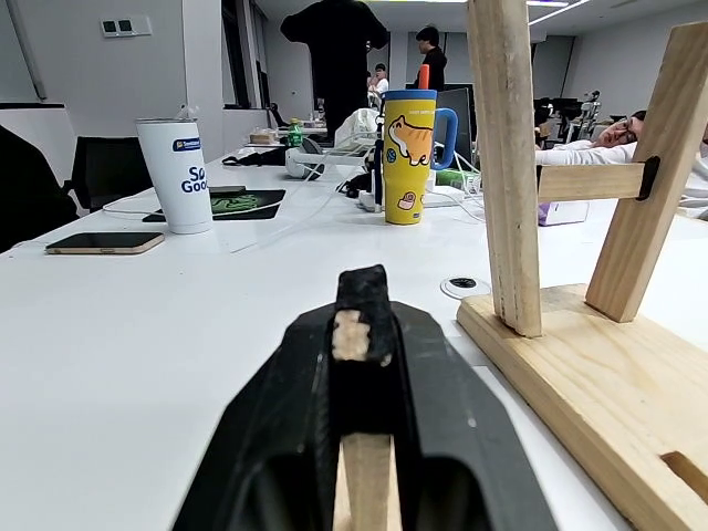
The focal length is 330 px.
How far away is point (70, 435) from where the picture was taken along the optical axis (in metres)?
0.204

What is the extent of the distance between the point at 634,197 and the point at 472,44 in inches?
6.87

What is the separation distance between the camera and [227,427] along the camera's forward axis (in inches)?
2.24

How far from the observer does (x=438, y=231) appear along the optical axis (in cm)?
56.5

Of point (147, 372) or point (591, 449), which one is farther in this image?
point (147, 372)

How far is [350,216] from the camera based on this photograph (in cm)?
65.9

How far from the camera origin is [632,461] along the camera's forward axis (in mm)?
161

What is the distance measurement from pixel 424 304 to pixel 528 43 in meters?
0.223

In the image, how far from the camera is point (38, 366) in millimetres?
261

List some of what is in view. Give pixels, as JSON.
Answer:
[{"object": "wooden strip", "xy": [365, 487]}]

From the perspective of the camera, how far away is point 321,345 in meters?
0.070

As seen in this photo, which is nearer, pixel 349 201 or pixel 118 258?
pixel 118 258

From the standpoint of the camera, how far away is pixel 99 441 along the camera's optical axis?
0.657ft

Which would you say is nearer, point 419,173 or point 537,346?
point 537,346

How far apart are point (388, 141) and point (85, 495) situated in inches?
21.94

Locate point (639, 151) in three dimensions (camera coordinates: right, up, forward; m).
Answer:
(0.214, 0.107, 0.256)

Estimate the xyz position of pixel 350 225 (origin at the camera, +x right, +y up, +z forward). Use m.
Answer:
(-0.021, 0.117, 0.603)

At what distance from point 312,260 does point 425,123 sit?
29.5cm
